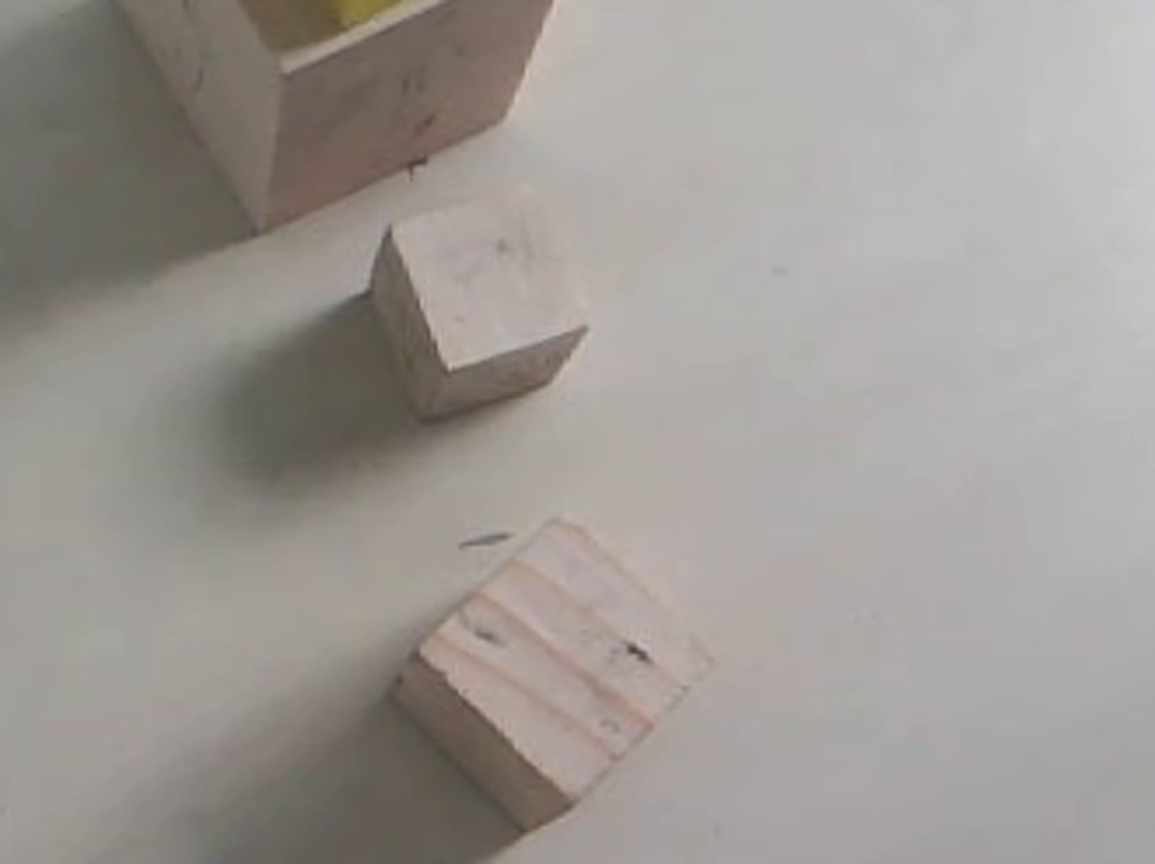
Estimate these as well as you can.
Which side edge of the image is the large cube near (309, 110) not nearer to than the small cube near (558, 662), right or left? right
Tap the small cube near (558, 662) on its side farthest from the large cube near (309, 110). Does it scoot right or left as the camera sees it? left
